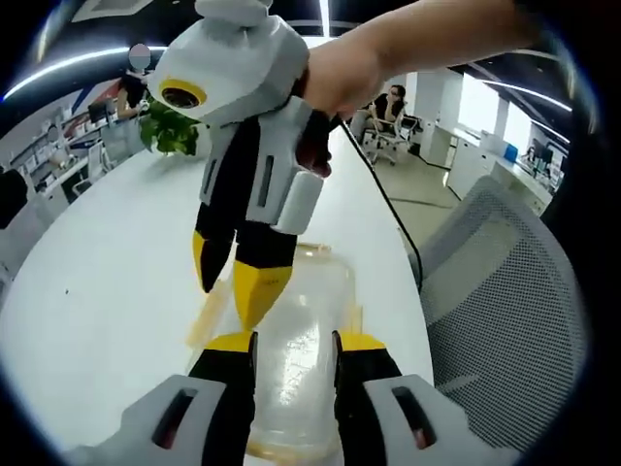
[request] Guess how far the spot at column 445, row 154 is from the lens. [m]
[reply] Depth: 2.826 metres.
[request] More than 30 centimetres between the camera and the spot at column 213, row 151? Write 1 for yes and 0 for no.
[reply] 0
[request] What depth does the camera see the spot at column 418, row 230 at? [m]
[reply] Somewhere near 1.643 metres.
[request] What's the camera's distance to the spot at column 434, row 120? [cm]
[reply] 281.8 centimetres from the camera.
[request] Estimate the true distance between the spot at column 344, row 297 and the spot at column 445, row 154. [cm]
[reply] The distance is about 389.2 centimetres.
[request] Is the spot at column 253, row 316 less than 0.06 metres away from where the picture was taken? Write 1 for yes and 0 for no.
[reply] 0
